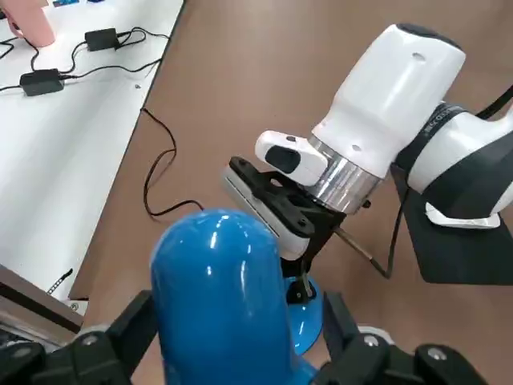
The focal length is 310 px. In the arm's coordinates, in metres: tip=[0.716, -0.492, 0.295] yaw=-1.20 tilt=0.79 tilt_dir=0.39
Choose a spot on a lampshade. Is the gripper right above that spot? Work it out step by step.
Lampshade: at (217, 297)
Spot straight below the gripper: (241, 297)
Error right in the image ≈ -0.007 m
Error up in the image ≈ -0.012 m
Image right, in the arm's axes = (cos(yaw), sin(yaw)) = (cos(-1.20), sin(-1.20)) = (0.362, -0.932)
Image up, in the arm's axes = (-sin(yaw), cos(yaw)) = (0.932, 0.362)
Move = error right × image right + error up × image up = -0.007 × (0.362, -0.932) + (-0.012) × (0.932, 0.362) = (-0.014, 0.002) m
Target = tip + move = (0.716, -0.492) + (-0.014, 0.002) = (0.702, -0.490) m
Distance to move = √((-0.014)² + 0.002²) = 0.014 m
Lined up (within 0.02 m)? 0.014 < 0.02, so yes
